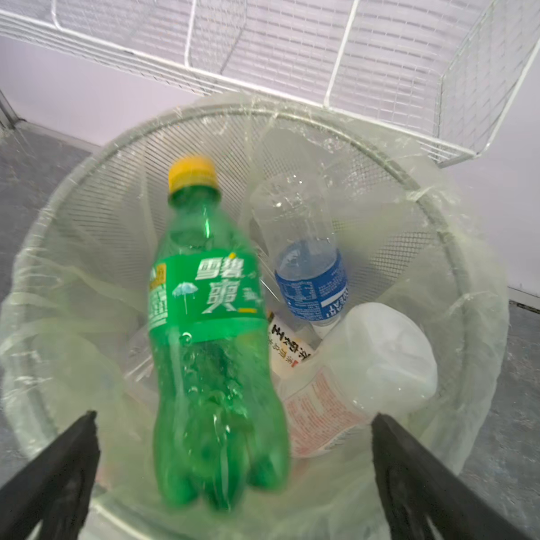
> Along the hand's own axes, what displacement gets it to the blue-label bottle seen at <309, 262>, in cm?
Move the gripper 6.0 centimeters to the right, 2.7 centimeters down and 16.9 centimeters forward.
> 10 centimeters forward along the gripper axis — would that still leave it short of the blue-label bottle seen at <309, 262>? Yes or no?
yes
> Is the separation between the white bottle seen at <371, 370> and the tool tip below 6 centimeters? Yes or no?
no
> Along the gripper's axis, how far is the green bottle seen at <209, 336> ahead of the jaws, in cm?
4.7 centimeters along the approach axis.
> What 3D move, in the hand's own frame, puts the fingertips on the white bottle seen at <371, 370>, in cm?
The TCP reaches the white bottle seen at <371, 370> after a tool-frame translation of 6.6 centimeters to the right, 2.8 centimeters down and 5.5 centimeters forward.
